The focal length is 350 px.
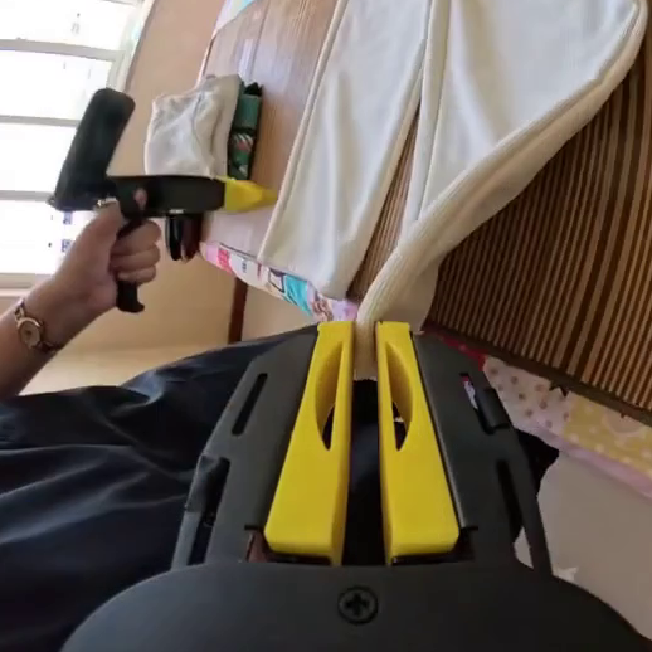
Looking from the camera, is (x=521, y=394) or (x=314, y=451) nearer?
(x=314, y=451)

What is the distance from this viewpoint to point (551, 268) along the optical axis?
26.6 centimetres

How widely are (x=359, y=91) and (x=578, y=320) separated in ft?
1.373

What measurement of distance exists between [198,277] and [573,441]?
1.825 m

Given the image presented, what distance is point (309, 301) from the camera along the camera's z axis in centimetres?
54.8

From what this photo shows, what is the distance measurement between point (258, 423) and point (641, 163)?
0.331 metres

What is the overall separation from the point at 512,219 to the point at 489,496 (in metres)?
0.307

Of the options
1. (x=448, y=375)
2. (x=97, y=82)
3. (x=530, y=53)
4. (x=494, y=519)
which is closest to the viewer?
(x=494, y=519)

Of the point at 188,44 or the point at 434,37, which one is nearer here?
the point at 434,37

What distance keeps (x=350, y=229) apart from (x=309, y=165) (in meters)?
0.166

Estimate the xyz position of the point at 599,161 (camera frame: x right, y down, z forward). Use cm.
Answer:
(23.0, -14.3, 22.7)

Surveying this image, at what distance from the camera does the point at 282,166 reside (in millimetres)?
596

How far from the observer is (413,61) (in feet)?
1.159

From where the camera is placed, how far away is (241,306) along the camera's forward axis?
2.006 meters

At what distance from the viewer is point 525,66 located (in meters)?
0.245

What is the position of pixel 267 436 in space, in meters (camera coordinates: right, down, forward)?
(-0.014, 0.025, 0.079)

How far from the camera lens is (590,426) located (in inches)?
9.38

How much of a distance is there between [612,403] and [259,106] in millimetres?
794

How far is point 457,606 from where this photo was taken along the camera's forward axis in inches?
1.61

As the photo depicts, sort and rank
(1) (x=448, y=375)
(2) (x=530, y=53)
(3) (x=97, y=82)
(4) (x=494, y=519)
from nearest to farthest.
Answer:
(4) (x=494, y=519)
(1) (x=448, y=375)
(2) (x=530, y=53)
(3) (x=97, y=82)

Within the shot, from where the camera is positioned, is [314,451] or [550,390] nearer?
[314,451]

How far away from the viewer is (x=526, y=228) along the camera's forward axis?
0.286 meters

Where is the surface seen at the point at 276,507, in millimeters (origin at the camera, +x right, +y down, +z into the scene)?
(-10, 36, 65)
